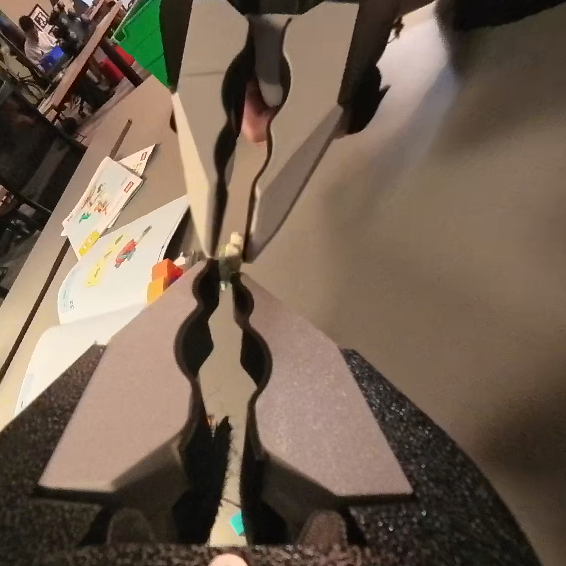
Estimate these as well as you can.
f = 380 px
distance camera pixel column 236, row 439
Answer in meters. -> 0.187
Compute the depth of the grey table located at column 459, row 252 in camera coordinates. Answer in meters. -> 0.182
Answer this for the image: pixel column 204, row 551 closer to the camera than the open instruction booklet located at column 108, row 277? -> Yes.
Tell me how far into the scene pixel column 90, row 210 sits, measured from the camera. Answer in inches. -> 20.2
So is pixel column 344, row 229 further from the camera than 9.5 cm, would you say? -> Yes.
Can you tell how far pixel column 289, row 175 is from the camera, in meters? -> 0.145
